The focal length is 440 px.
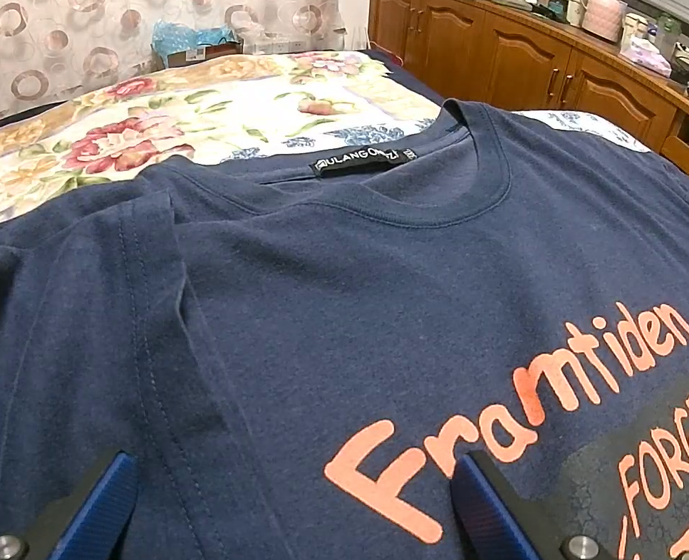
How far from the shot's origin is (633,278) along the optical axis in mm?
185

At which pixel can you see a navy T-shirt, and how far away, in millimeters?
(372, 306), 153 millimeters

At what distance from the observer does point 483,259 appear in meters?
0.178

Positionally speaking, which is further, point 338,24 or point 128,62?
point 338,24

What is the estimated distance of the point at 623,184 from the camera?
0.820ft

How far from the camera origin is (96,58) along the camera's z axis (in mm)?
1432

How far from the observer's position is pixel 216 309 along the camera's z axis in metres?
0.140

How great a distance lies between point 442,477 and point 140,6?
194.2 cm

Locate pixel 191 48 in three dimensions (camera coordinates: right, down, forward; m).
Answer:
(-0.567, -0.934, 1.480)

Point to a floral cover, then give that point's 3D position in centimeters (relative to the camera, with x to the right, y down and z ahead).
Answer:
(172,114), at (-38.1, -39.4, 90.4)

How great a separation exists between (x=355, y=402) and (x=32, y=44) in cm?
192.8

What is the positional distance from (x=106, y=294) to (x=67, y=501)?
0.248 ft

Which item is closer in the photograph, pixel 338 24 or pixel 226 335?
pixel 226 335

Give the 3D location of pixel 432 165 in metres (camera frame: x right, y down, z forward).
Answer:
(0.046, -0.060, 0.222)

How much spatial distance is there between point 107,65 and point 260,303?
1877mm

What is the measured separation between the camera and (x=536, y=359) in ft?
0.461

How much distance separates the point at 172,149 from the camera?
78.2cm

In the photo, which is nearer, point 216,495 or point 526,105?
point 216,495

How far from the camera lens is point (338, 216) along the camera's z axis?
17.9 centimetres
